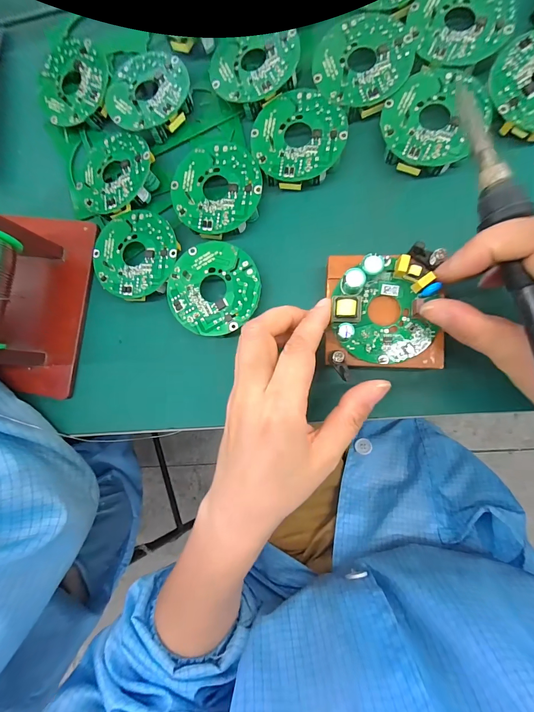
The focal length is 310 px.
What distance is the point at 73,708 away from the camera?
8.50 inches

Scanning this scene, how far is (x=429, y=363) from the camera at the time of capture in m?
0.186

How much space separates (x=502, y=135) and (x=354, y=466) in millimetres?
321

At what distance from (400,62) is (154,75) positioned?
173 mm

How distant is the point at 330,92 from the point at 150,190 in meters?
0.144

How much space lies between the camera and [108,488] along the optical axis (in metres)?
0.555

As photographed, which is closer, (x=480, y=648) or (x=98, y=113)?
(x=480, y=648)

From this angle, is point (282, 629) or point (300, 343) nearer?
point (300, 343)

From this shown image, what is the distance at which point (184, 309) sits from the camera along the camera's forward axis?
0.706 feet

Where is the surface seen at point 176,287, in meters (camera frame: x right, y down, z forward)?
(-0.064, -0.049, 0.216)

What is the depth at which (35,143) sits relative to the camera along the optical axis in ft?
0.827

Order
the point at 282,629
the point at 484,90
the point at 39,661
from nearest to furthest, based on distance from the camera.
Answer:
1. the point at 484,90
2. the point at 282,629
3. the point at 39,661

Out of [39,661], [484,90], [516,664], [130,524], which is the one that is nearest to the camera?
[516,664]

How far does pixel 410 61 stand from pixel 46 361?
0.335m

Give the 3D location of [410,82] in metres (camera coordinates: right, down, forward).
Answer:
(0.094, -0.180, 0.201)

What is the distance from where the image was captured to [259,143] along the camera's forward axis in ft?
0.702

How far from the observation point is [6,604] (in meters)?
0.191

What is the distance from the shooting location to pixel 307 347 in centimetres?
16.9

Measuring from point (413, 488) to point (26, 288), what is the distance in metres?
0.417

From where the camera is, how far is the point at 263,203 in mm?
225

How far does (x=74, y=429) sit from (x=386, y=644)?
26.5cm

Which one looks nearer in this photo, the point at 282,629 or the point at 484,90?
the point at 484,90

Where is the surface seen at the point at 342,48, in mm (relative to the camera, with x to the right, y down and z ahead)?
(51, -210, 209)
